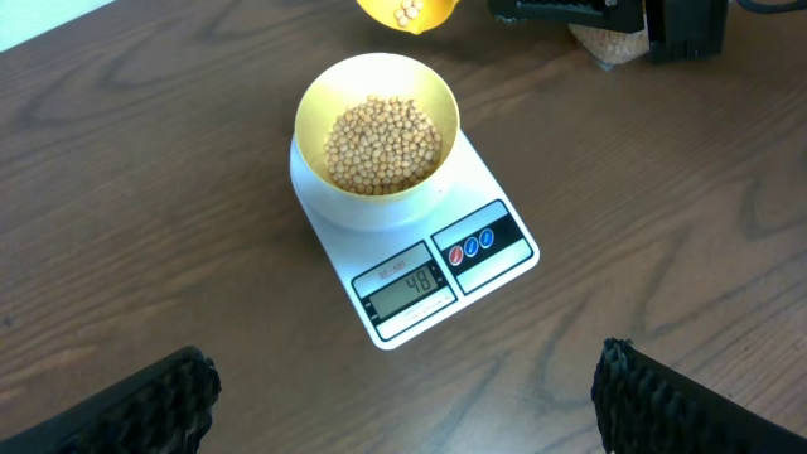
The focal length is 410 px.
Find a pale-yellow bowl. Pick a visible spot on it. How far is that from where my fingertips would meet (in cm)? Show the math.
Where the fingertips would meet: pixel (402, 372), depth ≈ 9.5 cm
Pale-yellow bowl: pixel (385, 75), depth ≈ 32.7 cm
Forward = object depth - fingertip depth = 32.7 - 9.5 = 23.2 cm
Right of the fingertips ≈ -1.6 cm
Down from the fingertips ≈ -15.6 cm
Total distance = √(forward² + right² + down²) = √(23.2² + (-1.6)² + (-15.6)²) = 28.0 cm
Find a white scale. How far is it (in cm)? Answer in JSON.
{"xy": [419, 269], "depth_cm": 32.7}
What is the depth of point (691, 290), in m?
0.333
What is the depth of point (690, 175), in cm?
36.5
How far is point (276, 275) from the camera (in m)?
0.348
